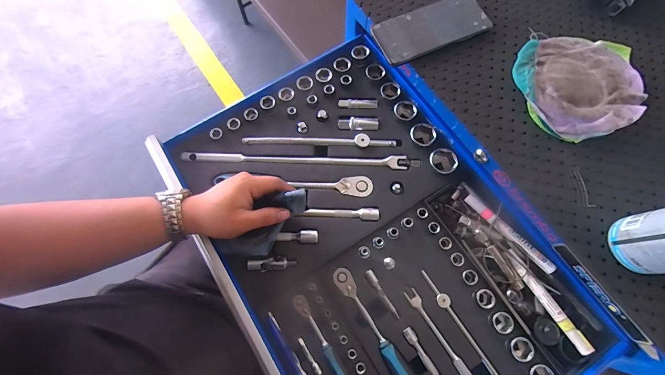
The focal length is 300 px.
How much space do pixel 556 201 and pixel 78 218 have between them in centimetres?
57.0

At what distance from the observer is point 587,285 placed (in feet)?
1.205

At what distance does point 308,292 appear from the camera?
1.371ft

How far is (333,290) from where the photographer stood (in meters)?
0.419

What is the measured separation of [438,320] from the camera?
1.331ft

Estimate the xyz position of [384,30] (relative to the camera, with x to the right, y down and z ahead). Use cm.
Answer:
(7.5, -22.7, 43.7)

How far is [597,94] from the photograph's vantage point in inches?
15.31

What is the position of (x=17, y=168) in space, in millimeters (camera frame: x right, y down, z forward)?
(-1642, -100, 1570)

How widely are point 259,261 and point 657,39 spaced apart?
649 mm

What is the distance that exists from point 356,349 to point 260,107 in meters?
0.385

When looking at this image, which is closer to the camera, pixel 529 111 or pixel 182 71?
pixel 529 111

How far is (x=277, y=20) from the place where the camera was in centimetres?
124.5

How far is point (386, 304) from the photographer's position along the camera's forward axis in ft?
1.367

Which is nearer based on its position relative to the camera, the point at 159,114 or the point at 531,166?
the point at 531,166

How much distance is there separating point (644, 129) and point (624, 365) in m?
0.297

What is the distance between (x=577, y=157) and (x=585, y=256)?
0.401ft

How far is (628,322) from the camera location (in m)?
0.347

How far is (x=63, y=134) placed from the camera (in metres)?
1.569

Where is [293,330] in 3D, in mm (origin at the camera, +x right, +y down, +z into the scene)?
(-52, 191, 404)

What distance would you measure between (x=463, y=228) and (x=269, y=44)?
58.14 inches
